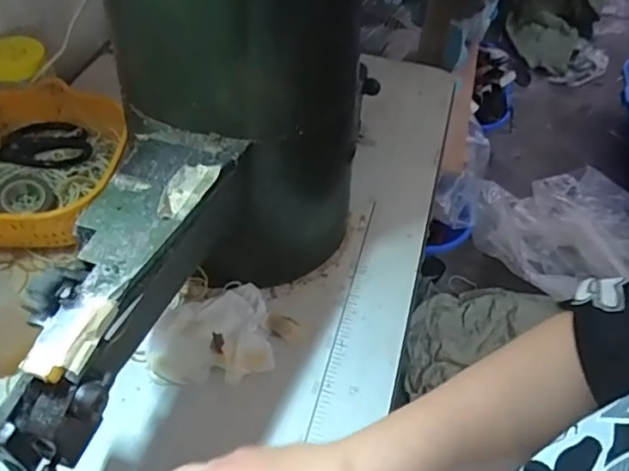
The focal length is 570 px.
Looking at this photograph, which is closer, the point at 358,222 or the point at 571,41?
the point at 358,222

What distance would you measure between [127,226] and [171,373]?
0.580 ft

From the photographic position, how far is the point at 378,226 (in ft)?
2.123

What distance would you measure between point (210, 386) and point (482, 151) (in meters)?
1.144

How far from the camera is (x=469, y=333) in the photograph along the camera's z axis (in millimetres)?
1412

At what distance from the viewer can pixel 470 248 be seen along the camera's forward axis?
1618mm

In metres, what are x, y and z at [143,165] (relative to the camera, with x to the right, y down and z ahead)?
(-0.126, -0.052, 0.419)

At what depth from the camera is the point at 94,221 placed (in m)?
0.381

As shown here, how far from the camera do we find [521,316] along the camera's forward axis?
1444 mm

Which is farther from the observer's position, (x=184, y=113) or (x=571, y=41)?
(x=571, y=41)

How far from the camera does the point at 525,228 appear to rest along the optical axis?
1.597 meters

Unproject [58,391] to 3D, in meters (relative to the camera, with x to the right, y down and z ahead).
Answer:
(-0.141, 0.086, 0.312)

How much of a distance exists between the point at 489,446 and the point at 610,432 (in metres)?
0.107

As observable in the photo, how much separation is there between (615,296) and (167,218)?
30.2cm

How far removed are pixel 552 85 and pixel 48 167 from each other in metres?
1.866

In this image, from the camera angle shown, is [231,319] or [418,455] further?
[231,319]

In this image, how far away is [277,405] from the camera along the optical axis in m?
0.508

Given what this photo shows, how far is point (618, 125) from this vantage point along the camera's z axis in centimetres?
193.6

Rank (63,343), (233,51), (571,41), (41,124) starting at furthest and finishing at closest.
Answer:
(571,41), (41,124), (233,51), (63,343)

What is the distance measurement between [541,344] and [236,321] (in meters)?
0.273

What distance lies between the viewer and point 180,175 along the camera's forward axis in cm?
41.2

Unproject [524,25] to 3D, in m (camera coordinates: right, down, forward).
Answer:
(0.800, -0.800, 2.164)

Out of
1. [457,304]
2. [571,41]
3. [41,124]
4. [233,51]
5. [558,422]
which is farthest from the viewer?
[571,41]
